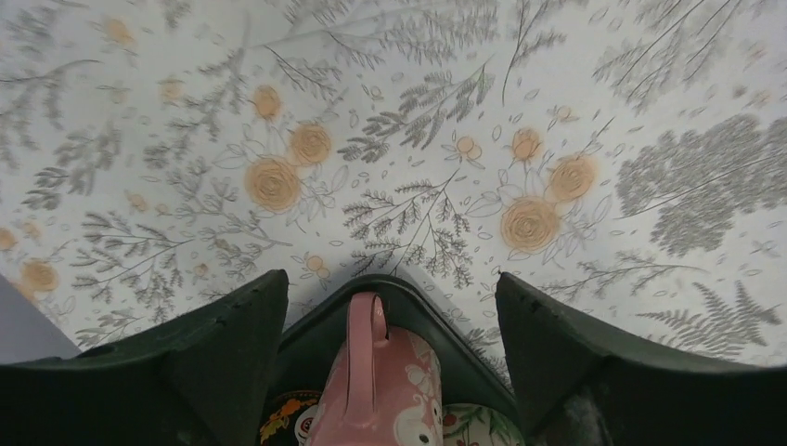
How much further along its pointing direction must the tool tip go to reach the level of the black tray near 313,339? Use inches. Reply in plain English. The axial distance from the jaws to the black tray near 313,339 is 2.2 in.
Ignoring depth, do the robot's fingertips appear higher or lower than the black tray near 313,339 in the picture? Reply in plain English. In the picture, the robot's fingertips appear higher than the black tray near 313,339.
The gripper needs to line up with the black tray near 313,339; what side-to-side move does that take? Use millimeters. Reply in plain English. In the left-right direction, the black tray near 313,339 is displaced from the claw by 64 mm left.
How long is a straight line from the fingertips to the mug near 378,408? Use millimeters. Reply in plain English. The separation between the fingertips and the mug near 378,408 measures 116 mm.
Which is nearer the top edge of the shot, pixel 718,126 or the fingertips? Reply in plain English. Pixel 718,126 is nearer the top of the shot than the fingertips.
